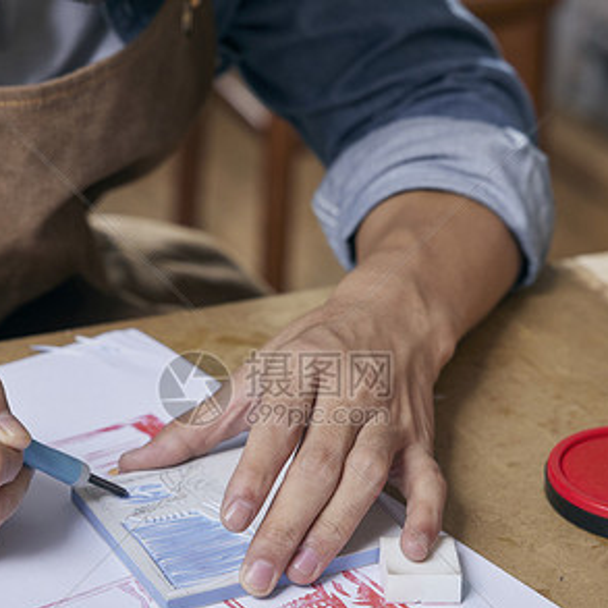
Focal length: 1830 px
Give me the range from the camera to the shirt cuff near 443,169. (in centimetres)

107.9 cm

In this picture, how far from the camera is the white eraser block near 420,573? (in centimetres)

81.5 cm

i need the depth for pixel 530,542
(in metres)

0.862 m

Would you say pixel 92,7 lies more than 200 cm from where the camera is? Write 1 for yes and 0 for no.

0

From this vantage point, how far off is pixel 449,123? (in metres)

1.096 m

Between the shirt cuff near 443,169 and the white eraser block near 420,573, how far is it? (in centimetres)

34.0 cm

